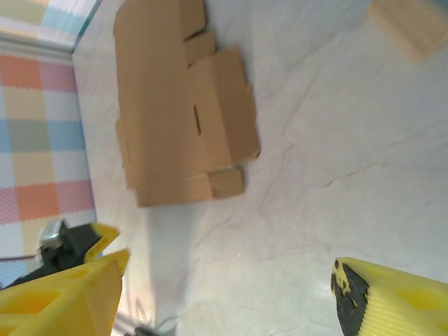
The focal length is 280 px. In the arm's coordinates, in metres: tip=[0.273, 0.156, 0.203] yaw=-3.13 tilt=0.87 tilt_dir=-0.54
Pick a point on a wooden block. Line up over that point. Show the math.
Wooden block: pixel (407, 28)
Going straight down, the gripper lands at: (388, 202)
Error right in the image ~ 0.015 m
Error up in the image ~ 0.129 m
Image right, in the arm's axes = (cos(yaw), sin(yaw)) = (cos(-3.13), sin(-3.13)) = (-1.000, -0.012)
Image up, in the arm's axes = (-sin(yaw), cos(yaw)) = (0.012, -1.000)
Move = error right * image right + error up * image up = 0.015 * (-1.000, -0.012) + 0.129 * (0.012, -1.000) = (-0.013, -0.129) m
Goal = tip + move = (0.273, 0.156) + (-0.013, -0.129) = (0.260, 0.027) m
Length of the move = sqrt((-0.013)**2 + (-0.129)**2) = 0.130 m
Lined up before moving (within 0.02 m)? 0.130 >= 0.02, so no
